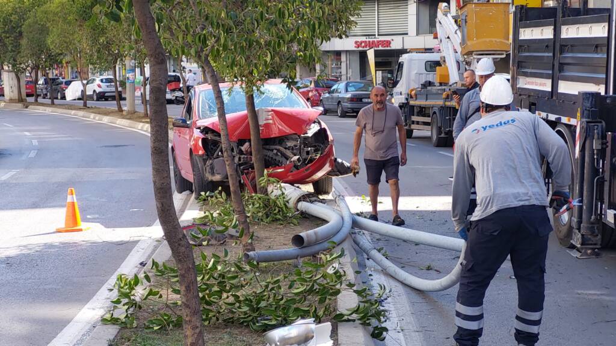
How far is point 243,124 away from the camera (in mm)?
10266

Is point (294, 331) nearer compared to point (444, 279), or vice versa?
point (294, 331)

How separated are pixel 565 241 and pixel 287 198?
3.26 m

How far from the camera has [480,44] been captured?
17.7 meters

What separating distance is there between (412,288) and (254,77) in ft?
10.6

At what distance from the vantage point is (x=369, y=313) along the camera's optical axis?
5.39 meters

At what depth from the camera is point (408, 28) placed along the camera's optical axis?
2047 inches

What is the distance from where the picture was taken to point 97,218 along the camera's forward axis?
10531 millimetres

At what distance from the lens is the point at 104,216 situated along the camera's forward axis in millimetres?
10711

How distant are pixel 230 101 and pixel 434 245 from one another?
5.61m

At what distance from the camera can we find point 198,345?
4355 millimetres

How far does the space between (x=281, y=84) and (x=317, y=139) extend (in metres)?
1.76

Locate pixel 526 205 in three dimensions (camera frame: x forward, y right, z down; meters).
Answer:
(4.52, 1.29, 0.19)

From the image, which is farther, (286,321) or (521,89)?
(521,89)

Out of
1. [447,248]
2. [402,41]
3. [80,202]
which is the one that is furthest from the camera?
[402,41]

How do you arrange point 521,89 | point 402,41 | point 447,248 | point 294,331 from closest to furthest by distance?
point 294,331
point 447,248
point 521,89
point 402,41

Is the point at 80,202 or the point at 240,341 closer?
the point at 240,341

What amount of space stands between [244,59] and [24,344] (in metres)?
3.39

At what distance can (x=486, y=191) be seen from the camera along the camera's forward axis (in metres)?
4.59

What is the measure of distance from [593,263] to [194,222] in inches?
175

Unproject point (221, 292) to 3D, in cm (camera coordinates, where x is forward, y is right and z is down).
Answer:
(550, -63, 86)

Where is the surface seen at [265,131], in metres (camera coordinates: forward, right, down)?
(10.38, -0.58, -0.56)

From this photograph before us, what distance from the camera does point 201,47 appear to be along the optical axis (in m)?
7.18
